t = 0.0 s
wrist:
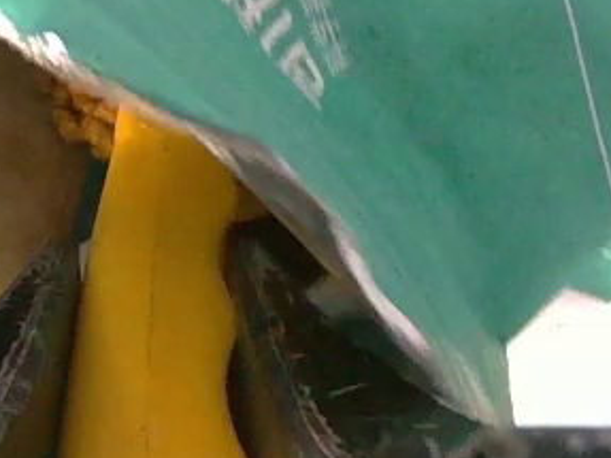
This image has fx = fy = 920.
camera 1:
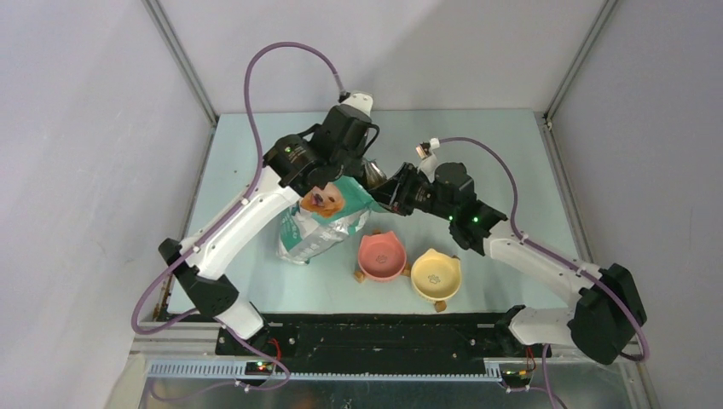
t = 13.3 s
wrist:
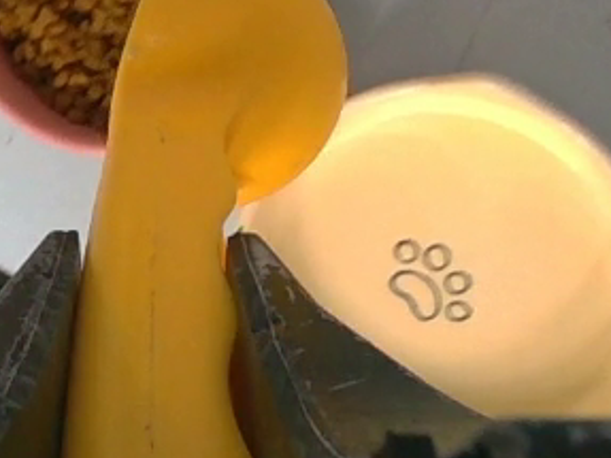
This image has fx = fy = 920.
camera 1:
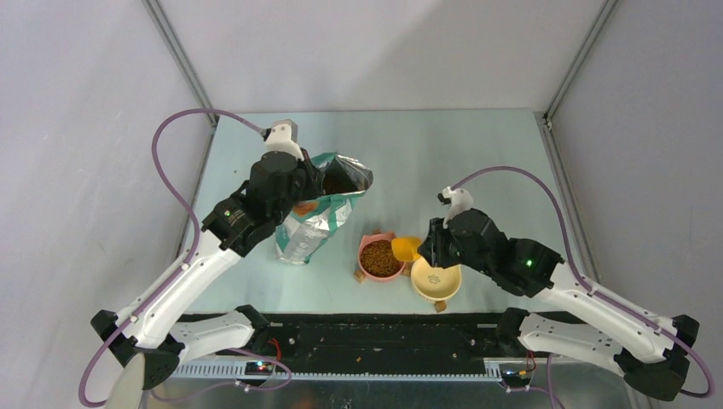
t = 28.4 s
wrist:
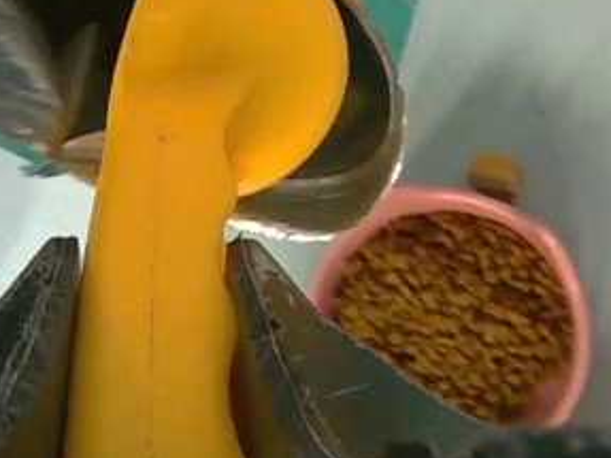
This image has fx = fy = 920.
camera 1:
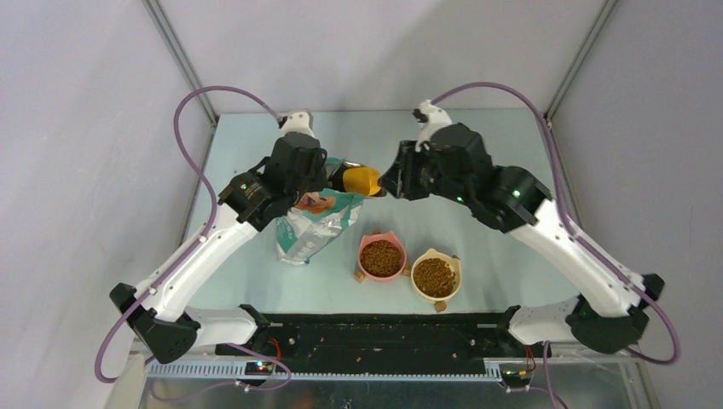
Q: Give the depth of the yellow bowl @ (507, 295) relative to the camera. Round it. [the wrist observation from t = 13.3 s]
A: That's 0.30 metres.
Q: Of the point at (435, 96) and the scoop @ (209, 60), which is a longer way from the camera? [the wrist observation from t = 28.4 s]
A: It would be the point at (435, 96).
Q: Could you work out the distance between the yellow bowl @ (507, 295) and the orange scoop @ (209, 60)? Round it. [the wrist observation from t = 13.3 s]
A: Around 0.16 metres, point to point.
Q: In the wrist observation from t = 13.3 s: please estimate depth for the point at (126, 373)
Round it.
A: 0.11 metres.
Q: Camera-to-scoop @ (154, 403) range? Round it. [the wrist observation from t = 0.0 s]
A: It's roughly 0.10 metres from the lens.
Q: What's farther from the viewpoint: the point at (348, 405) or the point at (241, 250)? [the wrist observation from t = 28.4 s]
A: The point at (241, 250) is the more distant one.
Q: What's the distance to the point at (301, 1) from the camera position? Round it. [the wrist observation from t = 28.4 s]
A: It's roughly 0.18 metres from the lens.
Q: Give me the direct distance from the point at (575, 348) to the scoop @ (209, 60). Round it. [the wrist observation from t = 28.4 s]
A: Estimated: 0.30 metres.
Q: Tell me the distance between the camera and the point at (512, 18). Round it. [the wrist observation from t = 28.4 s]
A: The camera is 0.49 metres from the point at (512, 18).
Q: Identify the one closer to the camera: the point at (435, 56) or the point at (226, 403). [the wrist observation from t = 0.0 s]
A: The point at (226, 403) is in front.
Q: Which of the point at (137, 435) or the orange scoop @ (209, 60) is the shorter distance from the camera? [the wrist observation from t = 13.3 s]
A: That's the point at (137, 435).
